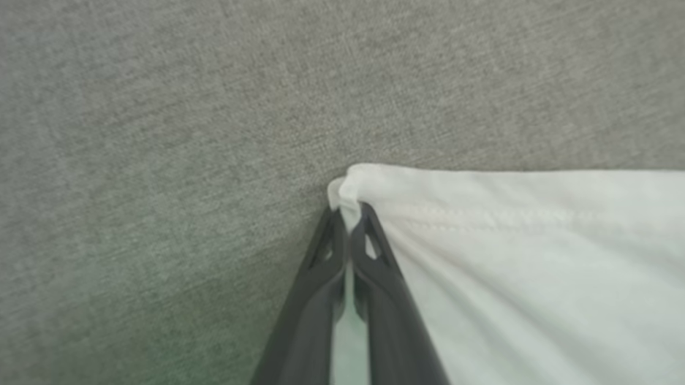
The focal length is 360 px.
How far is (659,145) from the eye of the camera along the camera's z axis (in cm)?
10.4

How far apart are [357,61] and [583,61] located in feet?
0.211

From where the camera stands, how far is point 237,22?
0.086m

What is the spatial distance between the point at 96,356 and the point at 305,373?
59 mm

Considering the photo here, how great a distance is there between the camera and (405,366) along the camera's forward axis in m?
0.062

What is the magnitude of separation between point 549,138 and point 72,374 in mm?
138

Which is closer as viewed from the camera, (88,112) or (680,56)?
(88,112)

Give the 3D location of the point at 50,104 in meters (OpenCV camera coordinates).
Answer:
(-0.069, -0.021, 0.081)

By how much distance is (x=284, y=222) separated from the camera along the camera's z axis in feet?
0.294

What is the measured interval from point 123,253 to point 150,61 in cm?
4.7

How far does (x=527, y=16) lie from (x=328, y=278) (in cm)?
8.7

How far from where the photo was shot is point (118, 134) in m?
0.084

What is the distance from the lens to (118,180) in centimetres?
8.4

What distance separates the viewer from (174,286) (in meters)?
0.087

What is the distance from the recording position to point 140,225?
0.279 feet

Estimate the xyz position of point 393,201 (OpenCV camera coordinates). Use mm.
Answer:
(14, 2, 95)

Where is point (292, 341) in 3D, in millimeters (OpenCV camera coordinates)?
(-9, 27, 65)

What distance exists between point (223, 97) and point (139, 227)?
0.038 metres

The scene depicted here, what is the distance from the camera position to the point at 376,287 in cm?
7.8
